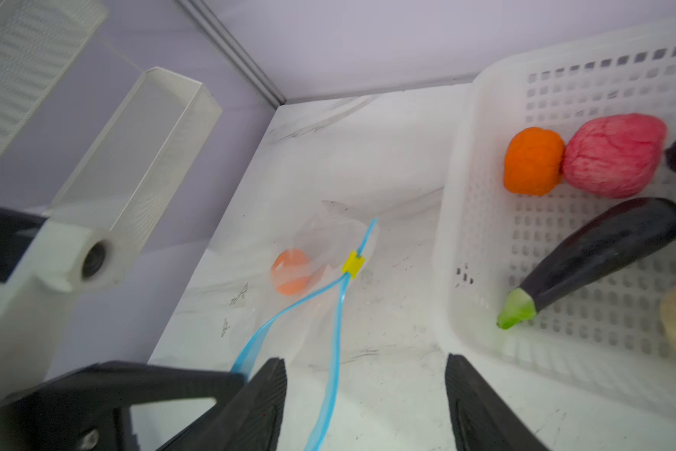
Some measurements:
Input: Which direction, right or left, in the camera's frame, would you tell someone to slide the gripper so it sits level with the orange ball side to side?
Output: right
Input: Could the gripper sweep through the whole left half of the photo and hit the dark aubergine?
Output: no
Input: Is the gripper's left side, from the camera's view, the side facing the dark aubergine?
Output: no
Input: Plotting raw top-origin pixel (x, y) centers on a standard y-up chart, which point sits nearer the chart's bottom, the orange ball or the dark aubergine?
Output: the orange ball
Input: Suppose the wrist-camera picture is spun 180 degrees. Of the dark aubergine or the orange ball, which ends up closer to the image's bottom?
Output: the orange ball
